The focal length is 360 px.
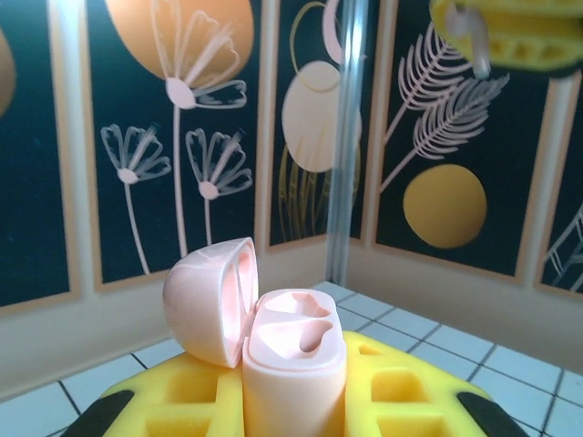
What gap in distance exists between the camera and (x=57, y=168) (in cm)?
48.1

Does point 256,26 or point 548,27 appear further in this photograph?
point 256,26

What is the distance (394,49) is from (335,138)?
238 mm

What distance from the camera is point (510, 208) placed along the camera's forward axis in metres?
0.68

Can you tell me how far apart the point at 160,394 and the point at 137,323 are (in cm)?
60.2

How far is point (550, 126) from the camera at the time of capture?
0.62 meters

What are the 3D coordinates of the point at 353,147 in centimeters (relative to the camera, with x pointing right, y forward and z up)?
(16.0, 89.8, 18.3)

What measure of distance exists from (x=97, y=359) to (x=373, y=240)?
2.088 ft

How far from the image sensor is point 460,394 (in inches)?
2.45

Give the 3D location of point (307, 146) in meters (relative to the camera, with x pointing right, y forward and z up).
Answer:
(0.041, 0.832, 0.172)

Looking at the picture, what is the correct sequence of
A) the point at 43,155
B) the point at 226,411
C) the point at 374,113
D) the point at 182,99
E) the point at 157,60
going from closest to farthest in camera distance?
the point at 226,411
the point at 43,155
the point at 157,60
the point at 182,99
the point at 374,113

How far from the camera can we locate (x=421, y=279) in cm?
82.1

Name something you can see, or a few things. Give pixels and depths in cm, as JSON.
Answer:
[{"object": "open pale pink charging case", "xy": [291, 360], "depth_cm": 6.5}]

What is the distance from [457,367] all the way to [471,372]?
20 mm

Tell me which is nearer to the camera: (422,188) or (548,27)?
(548,27)

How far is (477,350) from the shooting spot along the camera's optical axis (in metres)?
0.63

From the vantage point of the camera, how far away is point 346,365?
0.07m

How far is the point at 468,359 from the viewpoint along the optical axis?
600 mm
